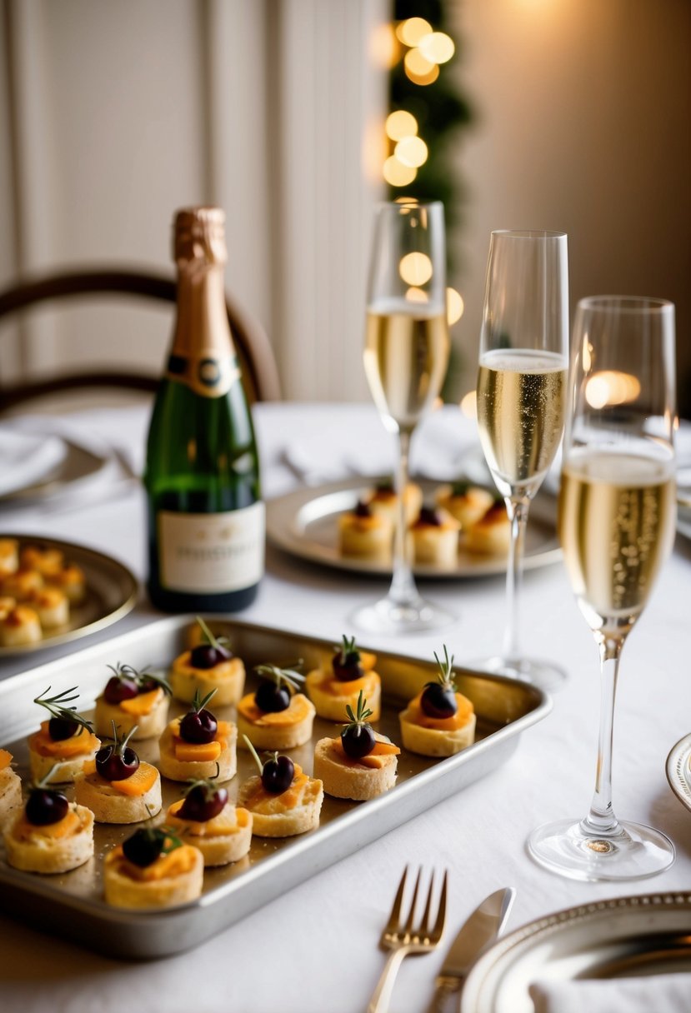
Operator: How long is the plate of canapés seen at (431, 529) (cm)?
Robot: 19.8 cm.
Operator: What's the physical length of the glass stem seen at (603, 770) (cm)?
Robot: 9.3 cm.
Operator: I need the length of the green glass bottle seen at (202, 445). In cm, please.
Robot: 25.3 cm.
Operator: Next: the plate of canapés seen at (431, 529) or the champagne glass with bubbles seen at (613, 543), which is closer to the camera?
Robot: The champagne glass with bubbles.
Operator: Given the glass stem seen at (603, 770) and the green glass bottle seen at (202, 445), return the one closer to the camera.
Robot: The glass stem.
